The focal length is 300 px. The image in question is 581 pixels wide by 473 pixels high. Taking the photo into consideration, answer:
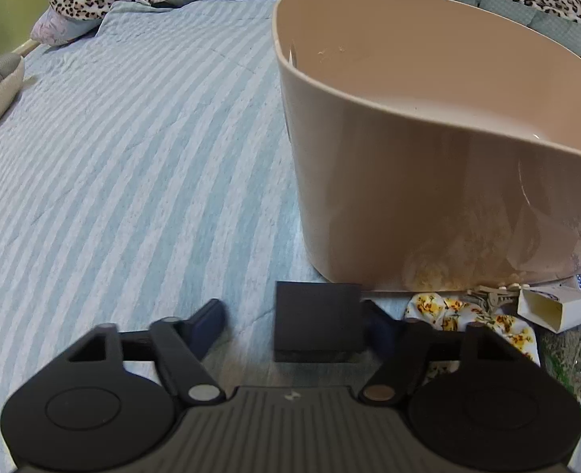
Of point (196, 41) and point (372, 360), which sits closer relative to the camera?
point (372, 360)

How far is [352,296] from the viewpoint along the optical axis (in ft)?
0.416

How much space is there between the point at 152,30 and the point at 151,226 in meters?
0.466

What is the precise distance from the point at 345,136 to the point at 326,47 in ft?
0.603

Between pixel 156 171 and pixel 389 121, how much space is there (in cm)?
19.0

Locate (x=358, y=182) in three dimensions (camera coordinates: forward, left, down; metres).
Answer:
(0.079, -0.018, -0.015)

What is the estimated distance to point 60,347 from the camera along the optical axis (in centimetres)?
13.3

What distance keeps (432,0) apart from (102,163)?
0.994 ft

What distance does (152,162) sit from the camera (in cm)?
20.7

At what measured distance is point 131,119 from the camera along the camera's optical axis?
0.240m

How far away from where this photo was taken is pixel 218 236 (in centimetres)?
17.3

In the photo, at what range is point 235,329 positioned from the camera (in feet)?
0.475

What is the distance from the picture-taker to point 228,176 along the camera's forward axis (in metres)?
0.197

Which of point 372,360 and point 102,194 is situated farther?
point 102,194

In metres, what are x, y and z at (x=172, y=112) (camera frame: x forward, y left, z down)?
(0.240, 0.107, -0.112)

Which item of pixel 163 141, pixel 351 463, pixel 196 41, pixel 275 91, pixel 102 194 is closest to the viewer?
pixel 351 463

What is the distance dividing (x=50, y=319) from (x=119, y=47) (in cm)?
45.5

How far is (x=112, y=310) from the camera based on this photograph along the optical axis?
148mm

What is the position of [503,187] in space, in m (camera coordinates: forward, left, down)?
(0.067, -0.059, -0.014)

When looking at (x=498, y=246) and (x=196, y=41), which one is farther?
(x=196, y=41)

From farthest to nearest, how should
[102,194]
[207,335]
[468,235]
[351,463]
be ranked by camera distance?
[102,194]
[207,335]
[468,235]
[351,463]

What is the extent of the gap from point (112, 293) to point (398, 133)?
170 millimetres

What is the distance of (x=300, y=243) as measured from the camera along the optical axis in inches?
6.69
